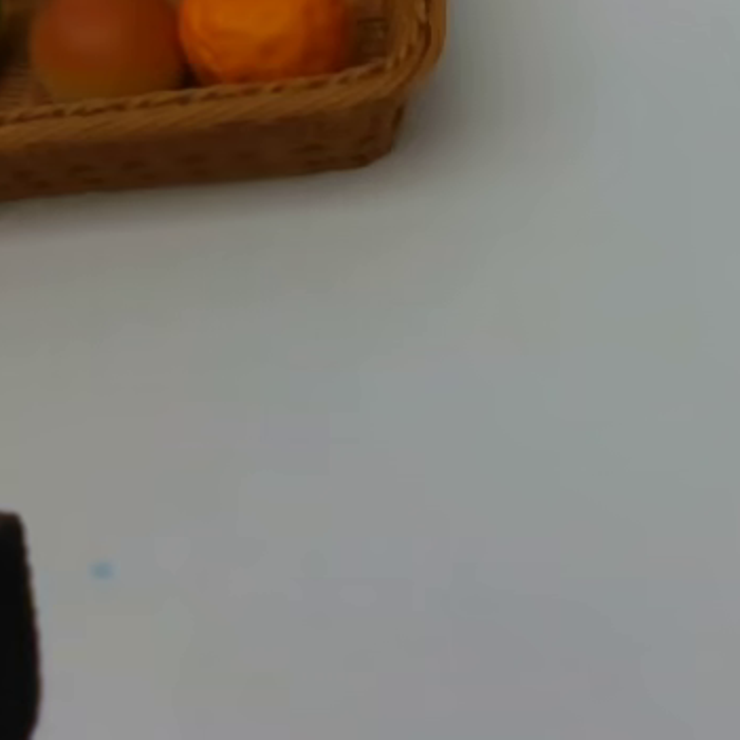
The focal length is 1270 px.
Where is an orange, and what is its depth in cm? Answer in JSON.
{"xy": [263, 9], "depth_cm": 55.0}
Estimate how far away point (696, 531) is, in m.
0.422
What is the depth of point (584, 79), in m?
0.587
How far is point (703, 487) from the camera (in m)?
0.433
